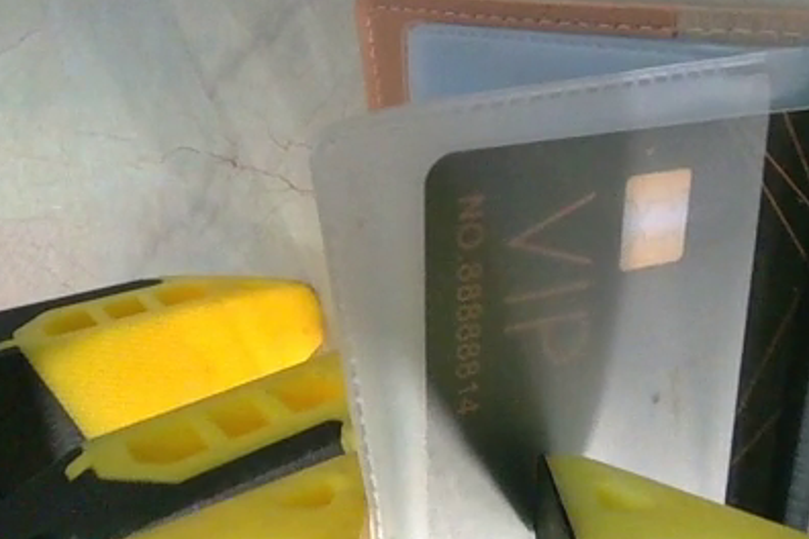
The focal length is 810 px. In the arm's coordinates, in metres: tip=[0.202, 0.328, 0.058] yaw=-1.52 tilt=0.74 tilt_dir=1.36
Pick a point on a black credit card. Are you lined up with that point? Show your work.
Black credit card: at (564, 292)
Spot straight below the gripper: (465, 495)
Offset right in the image ≈ 0.007 m
Offset up in the image ≈ 0.025 m
Image right, in the arm's axes = (cos(yaw), sin(yaw)) = (cos(-1.52), sin(-1.52)) = (0.051, -0.999)
Image up, in the arm's axes = (-sin(yaw), cos(yaw)) = (0.999, 0.051)
Move = offset right × image right + offset up × image up = 0.007 × (0.051, -0.999) + 0.025 × (0.999, 0.051) = (0.025, -0.006) m
New position = tip + move = (0.202, 0.328) + (0.025, -0.006) = (0.227, 0.322) m
Distance to move = √(0.025² + (-0.006)²) = 0.026 m
Lined up (within 0.02 m)? 0.026 ≥ 0.02, so no
